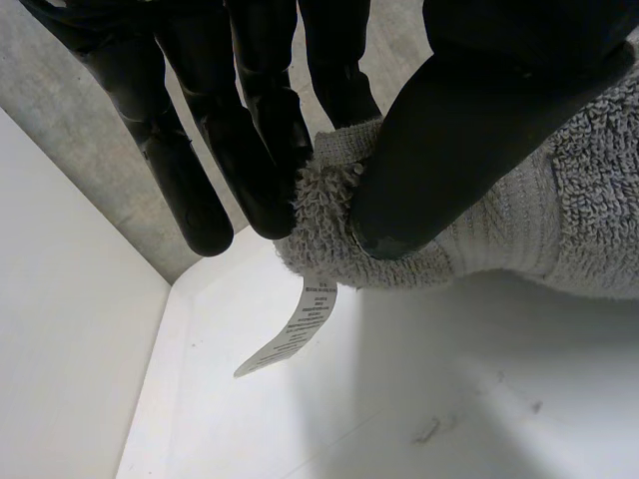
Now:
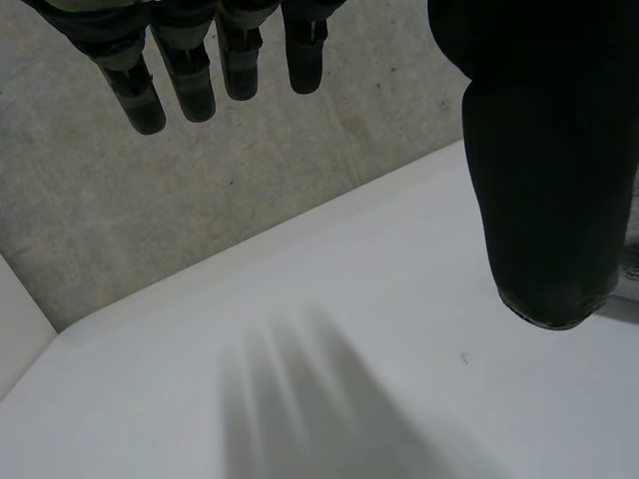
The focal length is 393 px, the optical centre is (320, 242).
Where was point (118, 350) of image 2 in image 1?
[239, 287]
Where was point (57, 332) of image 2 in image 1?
[170, 284]
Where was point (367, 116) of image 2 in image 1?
[415, 33]
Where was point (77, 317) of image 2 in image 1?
[182, 270]
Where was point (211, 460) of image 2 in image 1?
[374, 344]
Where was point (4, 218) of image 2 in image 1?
[106, 192]
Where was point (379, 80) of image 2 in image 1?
out of view
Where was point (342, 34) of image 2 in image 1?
out of view
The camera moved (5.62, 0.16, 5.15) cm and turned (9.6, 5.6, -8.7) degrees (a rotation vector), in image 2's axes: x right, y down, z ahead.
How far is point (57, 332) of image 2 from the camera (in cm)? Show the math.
Same point in image 1: (170, 284)
Lens distortion: small
Without the rotation = (170, 284) rotated by (-9.6, -5.6, 8.7) degrees = (109, 327)
Disparity in x = 109 − 57 = 52 px
Pixels from centre = 109 − 320 = -211 px
Depth = (focal length × move right − pixels from centre × move ahead) / disparity = (393 × 5.62 − (-211) × 5.15) / 52 = (2208.66 − (-1086.65)) / 52 = 3295.31 / 52 = 63.4 cm
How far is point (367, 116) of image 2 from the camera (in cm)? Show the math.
Same point in image 1: (415, 33)
Lens distortion: small
Without the rotation = (415, 33) rotated by (-9.6, -5.6, 8.7) degrees = (393, 126)
Disparity in x = 393 − 367 = 26 px
Pixels from centre = 393 − 320 = 73 px
Depth = (focal length × move right − pixels from centre × move ahead) / disparity = (393 × 5.62 − 73 × 5.15) / 26 = (2208.66 − 375.95) / 26 = 1832.71 / 26 = 70.5 cm
